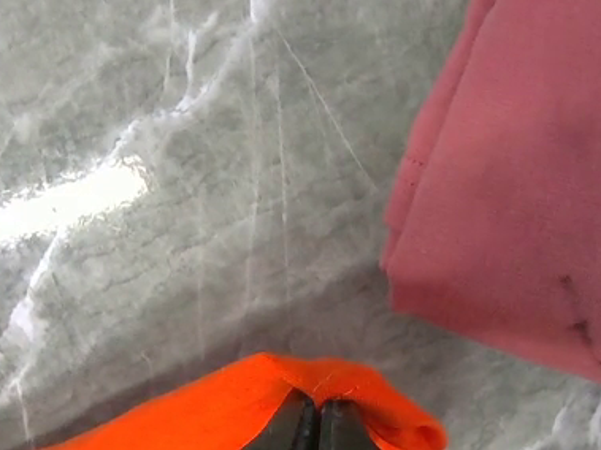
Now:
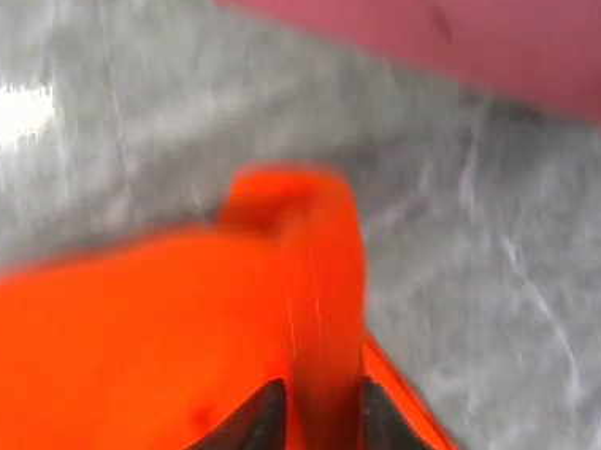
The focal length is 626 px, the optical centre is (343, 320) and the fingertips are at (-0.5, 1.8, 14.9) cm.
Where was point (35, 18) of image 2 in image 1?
[233, 306]
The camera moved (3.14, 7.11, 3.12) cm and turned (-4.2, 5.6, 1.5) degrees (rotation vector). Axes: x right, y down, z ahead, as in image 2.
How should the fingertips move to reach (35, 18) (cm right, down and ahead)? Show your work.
Same point in image 1: (233, 306)
Lens distortion: small
With the camera's turn undone = (233, 306) rotated by (4.2, -5.6, -1.5) degrees = (167, 263)
Shift in y = 263 - 18 = 245 px
Pixels from centre = 263 - 320 = -57 px
Depth = (focal length × move down - pixels from centre × move ahead) / shift = (626 × 7.11 - (-57) × 3.12) / 245 = (4450.86 - (-177.84)) / 245 = 4628.7 / 245 = 18.9 cm
Right of the camera ≈ -9.4 cm
Down from the camera ≈ -9.3 cm
Offset = (right, down, depth) - fingertips = (-9.4, -9.3, 18.9) - (-0.5, 1.8, 14.9) = (-8.9, -11.1, 4.0) cm
Between the fingers? no
